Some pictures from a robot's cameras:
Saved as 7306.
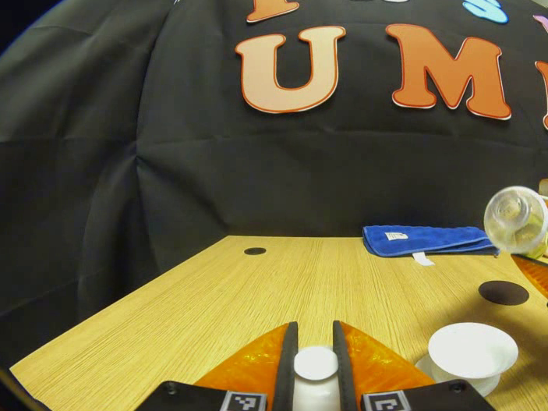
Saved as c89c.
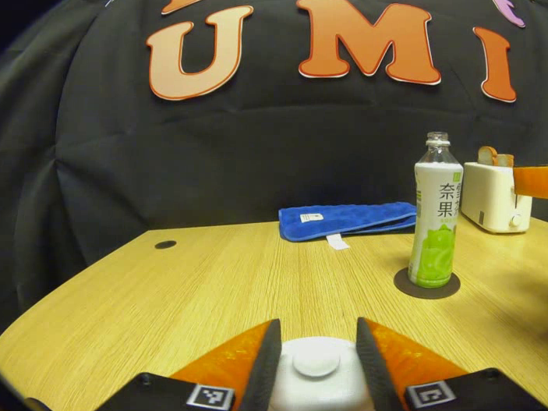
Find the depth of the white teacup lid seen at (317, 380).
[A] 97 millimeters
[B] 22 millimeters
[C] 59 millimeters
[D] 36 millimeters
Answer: A
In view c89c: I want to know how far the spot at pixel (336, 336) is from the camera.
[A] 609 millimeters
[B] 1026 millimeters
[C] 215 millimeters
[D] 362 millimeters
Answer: C
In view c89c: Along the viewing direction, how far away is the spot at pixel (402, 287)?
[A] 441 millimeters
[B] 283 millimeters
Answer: B
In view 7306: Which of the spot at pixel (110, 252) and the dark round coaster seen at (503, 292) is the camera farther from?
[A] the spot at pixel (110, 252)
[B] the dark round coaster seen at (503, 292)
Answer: A
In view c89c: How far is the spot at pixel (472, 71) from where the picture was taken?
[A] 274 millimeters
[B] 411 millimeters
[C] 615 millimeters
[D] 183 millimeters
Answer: B
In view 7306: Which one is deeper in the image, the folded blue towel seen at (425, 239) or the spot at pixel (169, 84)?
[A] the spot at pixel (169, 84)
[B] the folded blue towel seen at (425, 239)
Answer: A
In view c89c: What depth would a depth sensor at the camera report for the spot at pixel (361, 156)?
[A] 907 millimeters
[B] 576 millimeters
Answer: B
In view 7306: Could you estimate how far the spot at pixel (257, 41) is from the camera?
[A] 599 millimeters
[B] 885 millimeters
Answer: A
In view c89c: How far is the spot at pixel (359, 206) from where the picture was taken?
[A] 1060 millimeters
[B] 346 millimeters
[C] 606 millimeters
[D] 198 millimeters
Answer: C
